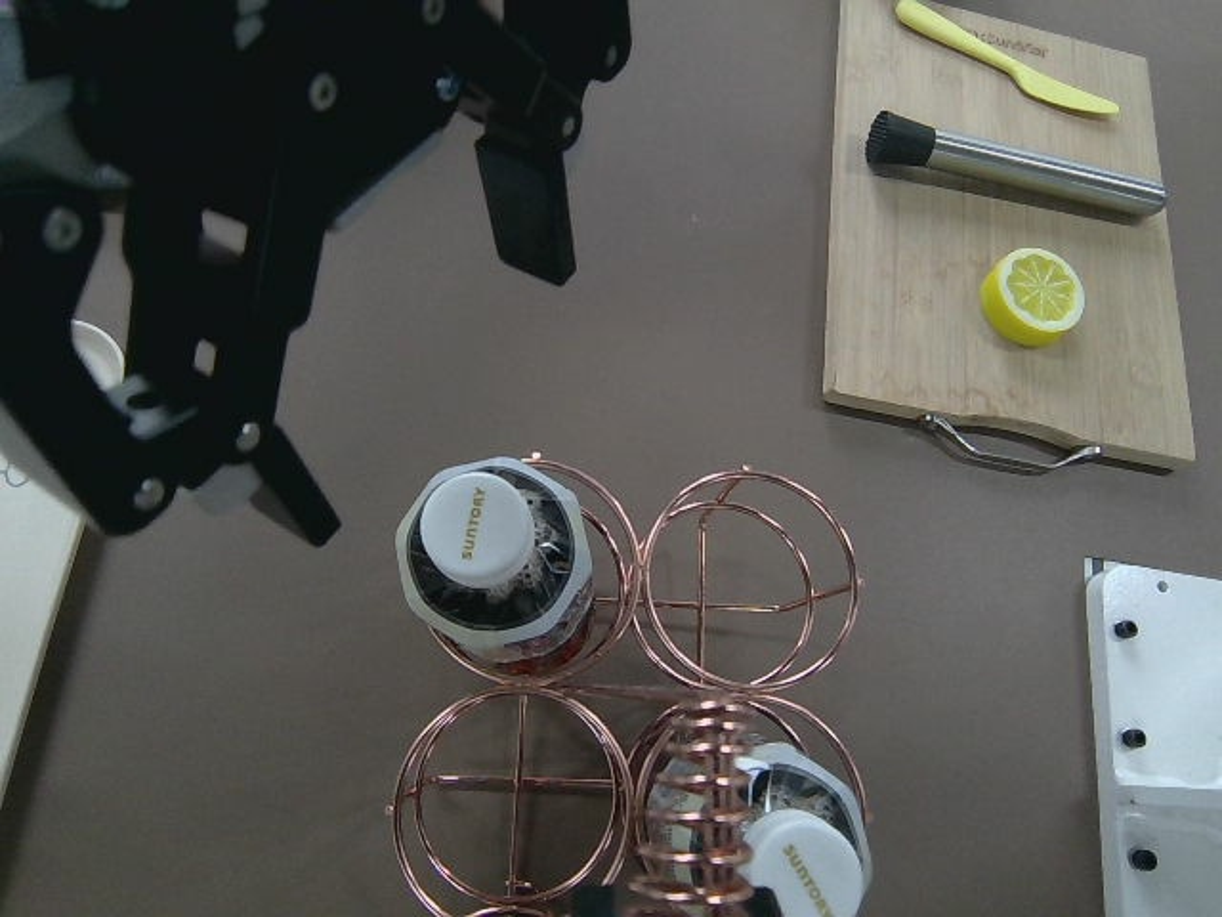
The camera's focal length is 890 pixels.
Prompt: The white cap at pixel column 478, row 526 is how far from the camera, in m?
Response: 0.275 m.

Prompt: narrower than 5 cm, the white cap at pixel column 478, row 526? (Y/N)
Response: Y.

